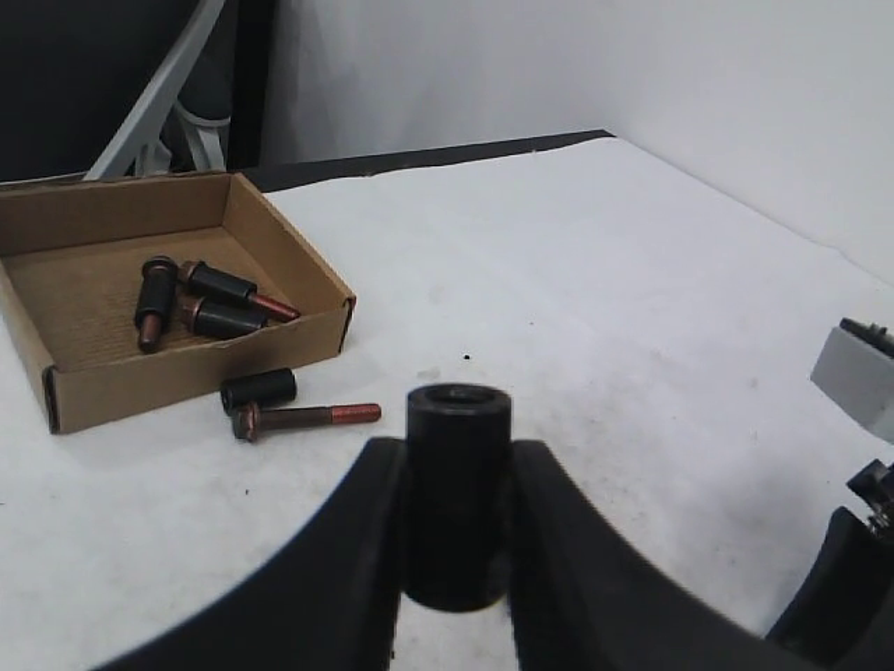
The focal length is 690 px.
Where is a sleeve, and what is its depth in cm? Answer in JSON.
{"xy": [259, 390], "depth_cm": 34.6}
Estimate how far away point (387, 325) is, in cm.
43.6
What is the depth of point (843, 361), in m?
0.24
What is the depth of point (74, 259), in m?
0.42
